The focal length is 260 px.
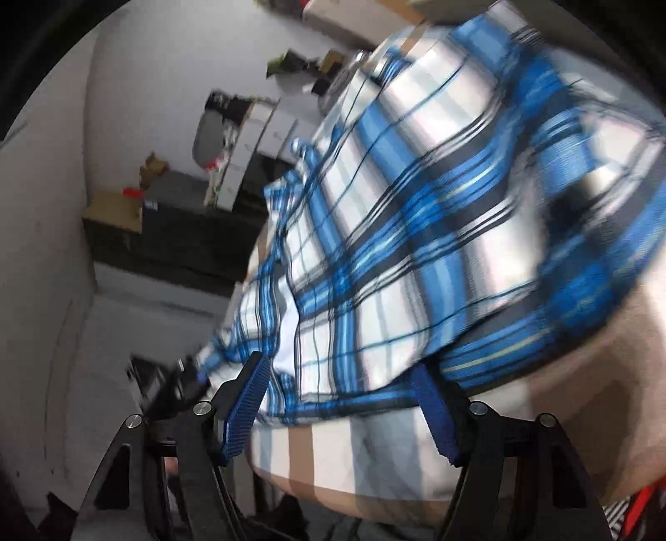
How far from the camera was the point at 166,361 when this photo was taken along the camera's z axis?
2348 mm

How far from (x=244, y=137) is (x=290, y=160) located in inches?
13.89

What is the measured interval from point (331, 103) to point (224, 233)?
135.4 cm

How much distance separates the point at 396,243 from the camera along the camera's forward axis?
12.7 centimetres

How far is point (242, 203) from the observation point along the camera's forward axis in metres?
1.85

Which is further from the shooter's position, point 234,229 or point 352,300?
point 234,229

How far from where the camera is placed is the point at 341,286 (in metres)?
0.17

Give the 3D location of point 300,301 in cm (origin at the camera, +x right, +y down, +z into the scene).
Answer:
(-3.4, 1.2, 21.7)

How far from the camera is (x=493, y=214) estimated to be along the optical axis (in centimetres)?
8.5

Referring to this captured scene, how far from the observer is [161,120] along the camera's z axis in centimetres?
136.8

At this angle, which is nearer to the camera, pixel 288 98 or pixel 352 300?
pixel 352 300

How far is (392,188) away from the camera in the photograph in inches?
5.00

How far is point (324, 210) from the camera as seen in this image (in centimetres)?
19.0

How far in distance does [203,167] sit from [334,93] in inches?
52.06

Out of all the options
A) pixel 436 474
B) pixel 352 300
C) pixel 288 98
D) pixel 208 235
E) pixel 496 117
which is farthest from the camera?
pixel 208 235

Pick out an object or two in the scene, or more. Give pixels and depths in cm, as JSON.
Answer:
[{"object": "dark cabinet", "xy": [175, 225], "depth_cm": 176.1}, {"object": "shirt", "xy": [416, 217], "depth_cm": 11.5}]

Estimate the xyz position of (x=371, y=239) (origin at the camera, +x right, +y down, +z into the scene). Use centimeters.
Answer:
(1.8, -2.7, 14.4)

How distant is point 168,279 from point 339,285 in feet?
9.20
